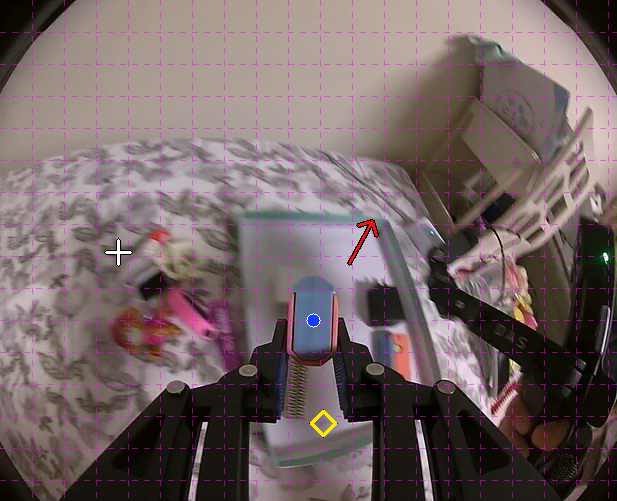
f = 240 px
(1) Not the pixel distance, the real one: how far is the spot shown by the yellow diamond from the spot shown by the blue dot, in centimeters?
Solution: 19.2
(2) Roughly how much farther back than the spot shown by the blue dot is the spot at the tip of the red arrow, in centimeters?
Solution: 26.3
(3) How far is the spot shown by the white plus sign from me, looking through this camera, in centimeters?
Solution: 23.2
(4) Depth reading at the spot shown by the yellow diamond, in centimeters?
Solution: 21.7
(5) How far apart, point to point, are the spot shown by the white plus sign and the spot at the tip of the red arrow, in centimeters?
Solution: 37.2
